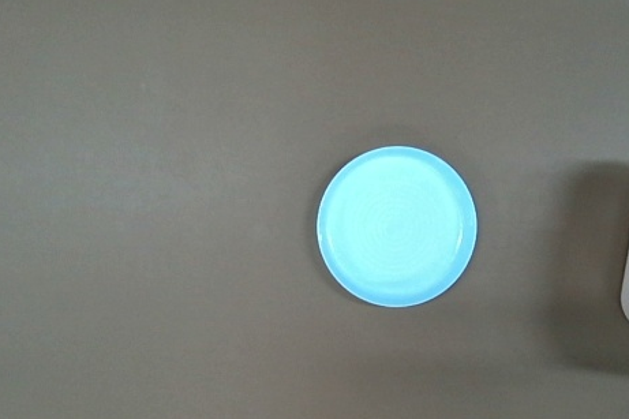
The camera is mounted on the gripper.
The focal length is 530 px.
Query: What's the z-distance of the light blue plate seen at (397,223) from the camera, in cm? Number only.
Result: 62.7
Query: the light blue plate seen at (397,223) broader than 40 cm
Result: no
